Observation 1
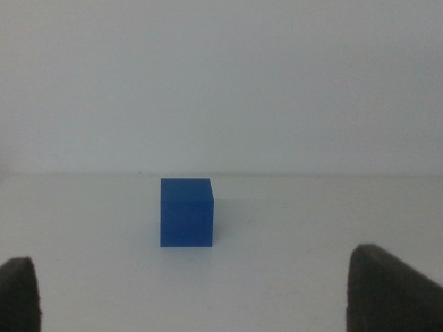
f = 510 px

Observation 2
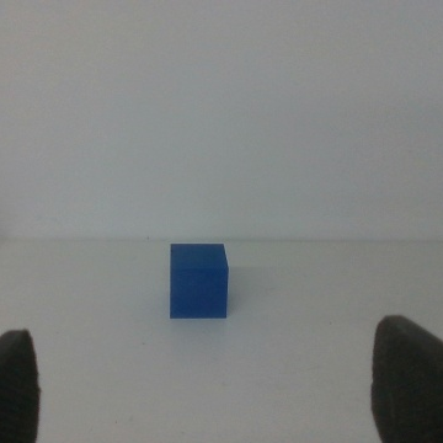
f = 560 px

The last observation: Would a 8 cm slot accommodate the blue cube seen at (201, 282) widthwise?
Yes

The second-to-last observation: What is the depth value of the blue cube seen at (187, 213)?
The blue cube seen at (187, 213) sits about 47.8 cm away.

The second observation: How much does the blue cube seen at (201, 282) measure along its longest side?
Roughly 6.9 cm.

